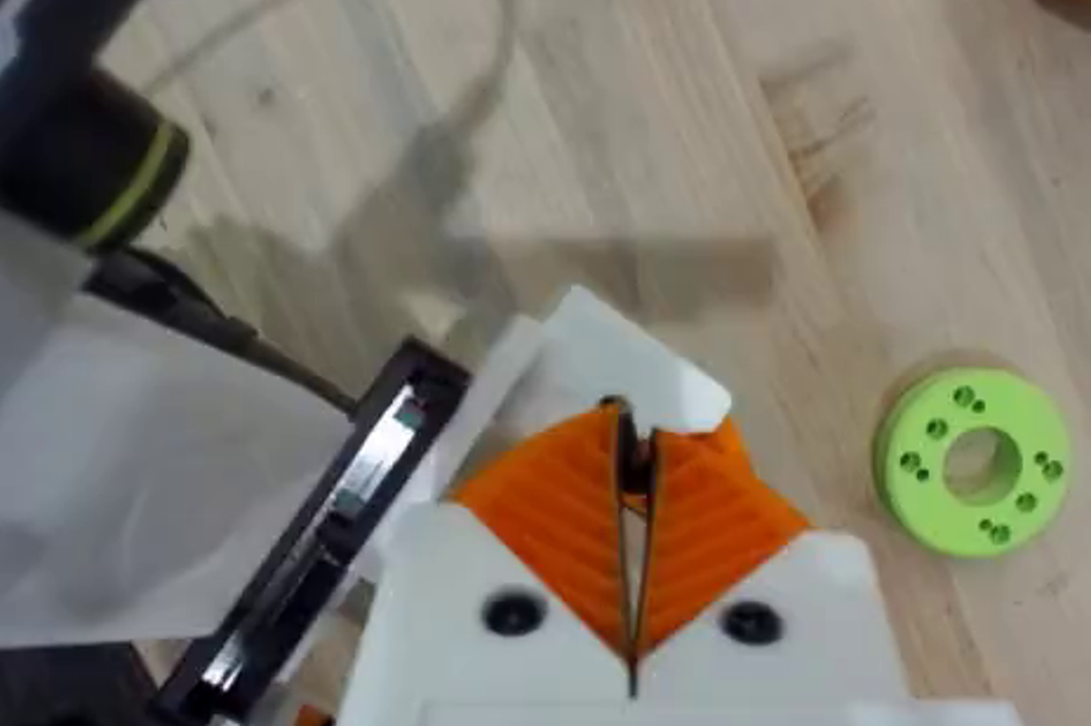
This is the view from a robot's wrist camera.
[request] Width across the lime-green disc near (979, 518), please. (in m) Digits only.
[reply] 0.092
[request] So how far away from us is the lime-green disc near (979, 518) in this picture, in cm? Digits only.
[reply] 39.9
